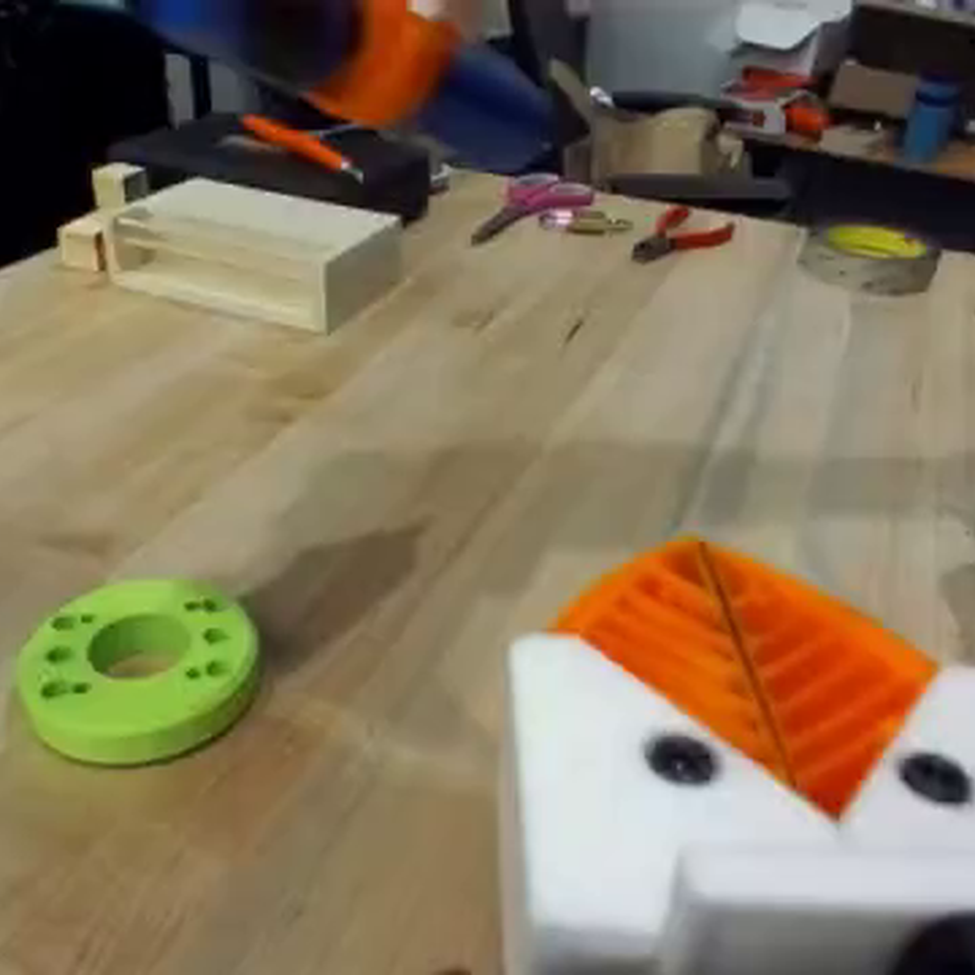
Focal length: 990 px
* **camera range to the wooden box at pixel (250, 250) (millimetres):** 682
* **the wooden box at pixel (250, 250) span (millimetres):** 209
